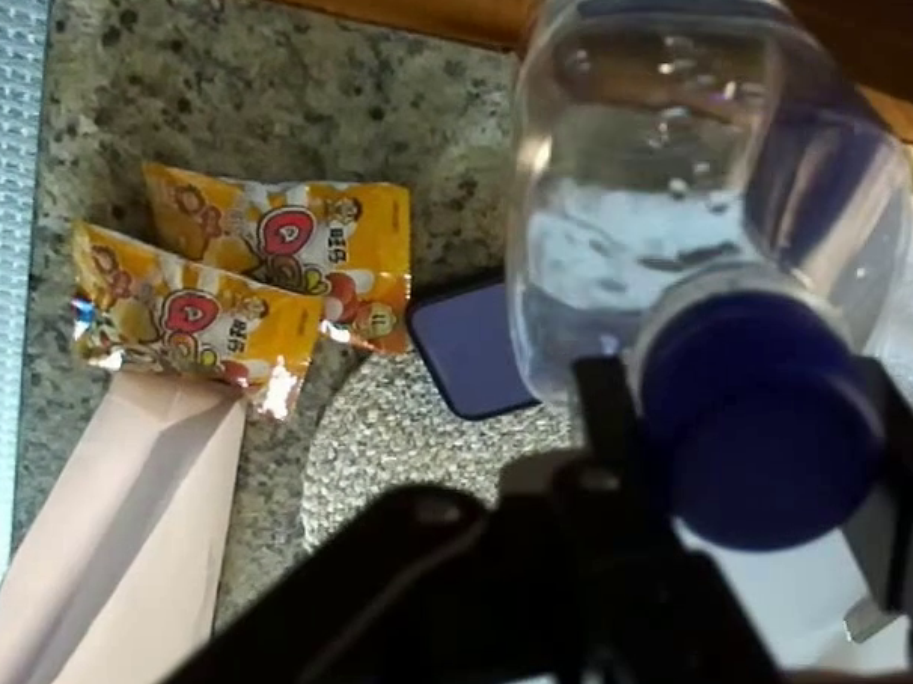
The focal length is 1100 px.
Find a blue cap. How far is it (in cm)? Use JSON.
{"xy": [760, 416], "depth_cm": 13.8}
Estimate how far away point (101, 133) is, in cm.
46.2
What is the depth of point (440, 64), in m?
0.44
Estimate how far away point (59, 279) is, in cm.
50.3
